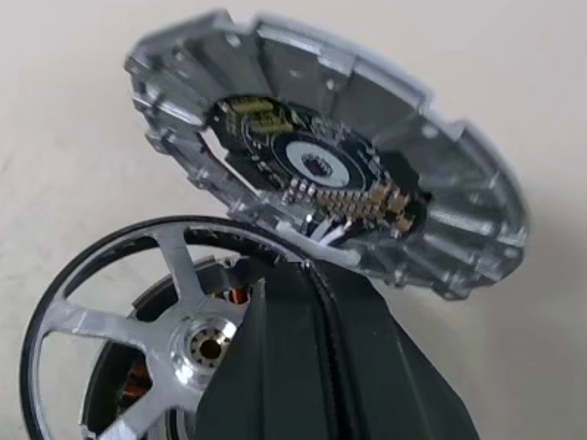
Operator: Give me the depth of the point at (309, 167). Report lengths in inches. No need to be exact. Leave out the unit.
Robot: 5
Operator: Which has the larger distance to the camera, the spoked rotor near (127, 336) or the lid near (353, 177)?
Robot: lid
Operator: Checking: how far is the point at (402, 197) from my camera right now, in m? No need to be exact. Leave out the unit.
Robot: 0.12
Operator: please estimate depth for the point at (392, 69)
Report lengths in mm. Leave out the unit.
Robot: 87
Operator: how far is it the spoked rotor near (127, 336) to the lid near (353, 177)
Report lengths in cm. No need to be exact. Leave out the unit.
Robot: 6
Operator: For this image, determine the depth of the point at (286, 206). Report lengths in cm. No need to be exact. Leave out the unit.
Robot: 13
